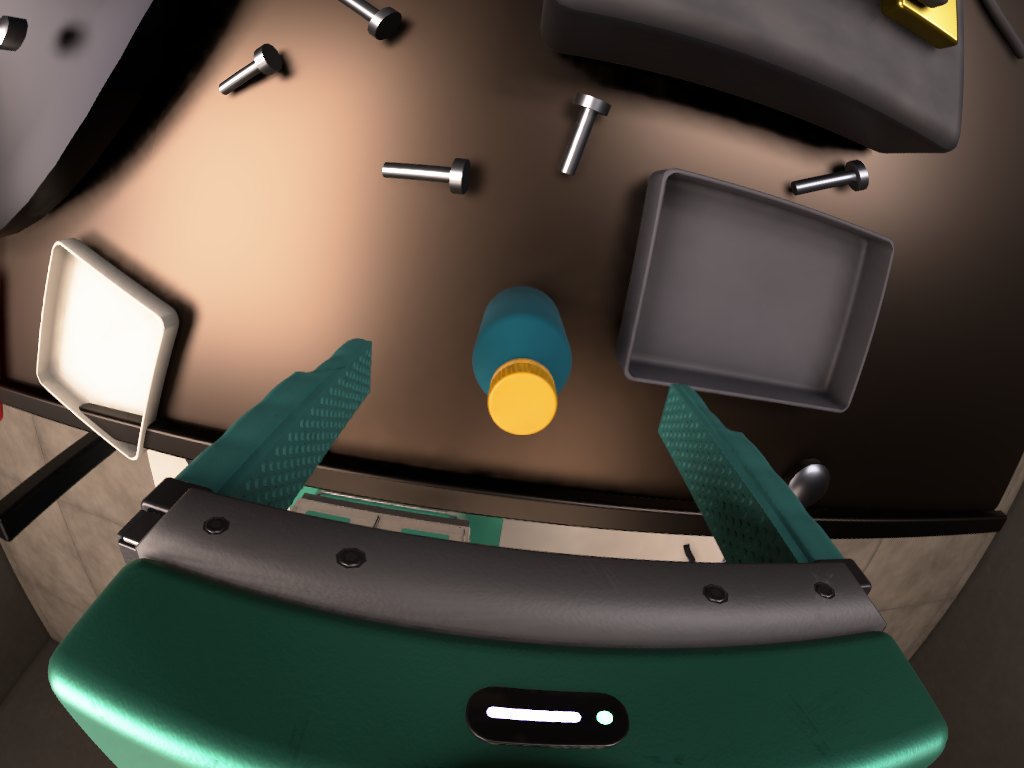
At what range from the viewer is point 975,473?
36.4 cm

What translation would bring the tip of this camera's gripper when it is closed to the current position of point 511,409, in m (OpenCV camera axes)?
(-0.004, 0.009, -0.012)

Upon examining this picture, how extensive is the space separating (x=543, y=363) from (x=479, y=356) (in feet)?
0.111

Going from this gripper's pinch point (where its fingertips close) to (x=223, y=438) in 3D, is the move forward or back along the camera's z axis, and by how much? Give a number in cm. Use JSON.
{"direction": "back", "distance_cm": 9.7}

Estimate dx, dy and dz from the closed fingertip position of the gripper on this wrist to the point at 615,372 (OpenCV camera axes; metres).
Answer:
(0.067, -0.009, 0.121)

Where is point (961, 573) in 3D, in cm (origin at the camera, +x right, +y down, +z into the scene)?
(208.0, 87.7, 147.0)

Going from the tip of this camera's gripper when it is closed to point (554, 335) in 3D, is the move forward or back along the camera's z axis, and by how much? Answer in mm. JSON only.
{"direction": "forward", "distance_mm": 23}

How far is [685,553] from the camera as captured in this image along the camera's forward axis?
133.2 cm

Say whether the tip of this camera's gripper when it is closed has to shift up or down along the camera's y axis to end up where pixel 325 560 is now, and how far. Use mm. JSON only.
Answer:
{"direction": "down", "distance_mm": 25}

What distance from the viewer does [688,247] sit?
0.294 m

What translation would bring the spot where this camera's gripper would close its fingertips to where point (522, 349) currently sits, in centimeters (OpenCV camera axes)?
(0.1, -1.7, 1.0)

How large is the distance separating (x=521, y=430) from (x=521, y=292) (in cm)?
11.2

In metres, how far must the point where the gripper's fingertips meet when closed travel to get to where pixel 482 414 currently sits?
0.138

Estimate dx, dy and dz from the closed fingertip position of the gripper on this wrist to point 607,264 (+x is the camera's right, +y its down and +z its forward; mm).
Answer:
(57, -78, 94)

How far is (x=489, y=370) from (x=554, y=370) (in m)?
0.030

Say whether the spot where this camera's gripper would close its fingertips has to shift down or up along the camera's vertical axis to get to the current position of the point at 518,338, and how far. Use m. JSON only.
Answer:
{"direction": "up", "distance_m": 0.022}

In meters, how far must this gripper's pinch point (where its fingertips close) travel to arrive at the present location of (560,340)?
0.039

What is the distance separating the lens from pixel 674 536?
131.9 cm

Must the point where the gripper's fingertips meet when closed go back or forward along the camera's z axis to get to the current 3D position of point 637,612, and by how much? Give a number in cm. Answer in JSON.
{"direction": "back", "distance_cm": 14.2}

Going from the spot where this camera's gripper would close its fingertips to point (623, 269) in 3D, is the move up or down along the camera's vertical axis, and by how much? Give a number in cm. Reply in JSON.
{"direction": "up", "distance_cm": 7.5}
